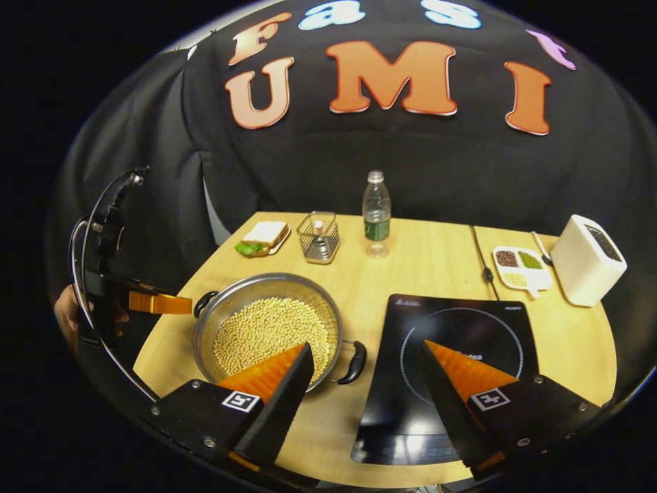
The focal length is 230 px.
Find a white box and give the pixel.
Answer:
(586,260)

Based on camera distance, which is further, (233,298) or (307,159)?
(307,159)

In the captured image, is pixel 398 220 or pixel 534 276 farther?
pixel 398 220

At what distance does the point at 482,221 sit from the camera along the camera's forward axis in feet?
1.852

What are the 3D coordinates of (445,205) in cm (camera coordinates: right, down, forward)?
(34.5, -14.5, 57.6)

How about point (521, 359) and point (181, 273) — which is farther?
point (181, 273)

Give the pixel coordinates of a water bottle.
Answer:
[376, 212]

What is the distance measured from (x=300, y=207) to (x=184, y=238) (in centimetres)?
64.9

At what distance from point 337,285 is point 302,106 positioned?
560 millimetres

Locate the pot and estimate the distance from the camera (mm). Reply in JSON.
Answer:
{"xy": [254, 287], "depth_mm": 415}

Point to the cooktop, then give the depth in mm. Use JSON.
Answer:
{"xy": [466, 329], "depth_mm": 287}

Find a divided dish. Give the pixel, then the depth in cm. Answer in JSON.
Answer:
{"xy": [521, 267], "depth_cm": 36.7}

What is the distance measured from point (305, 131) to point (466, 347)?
698mm

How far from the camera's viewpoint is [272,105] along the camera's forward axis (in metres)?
0.520

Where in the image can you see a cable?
[481, 257]

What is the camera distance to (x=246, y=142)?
62.0 centimetres

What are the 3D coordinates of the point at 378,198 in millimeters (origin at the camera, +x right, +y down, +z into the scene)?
(87, -99, 374)

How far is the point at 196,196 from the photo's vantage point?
0.805 metres

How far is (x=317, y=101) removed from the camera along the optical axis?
48.6 centimetres

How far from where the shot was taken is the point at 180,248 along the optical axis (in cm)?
91.4

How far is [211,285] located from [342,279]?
1.169 ft

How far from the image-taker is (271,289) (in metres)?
0.419

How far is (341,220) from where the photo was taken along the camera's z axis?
671mm
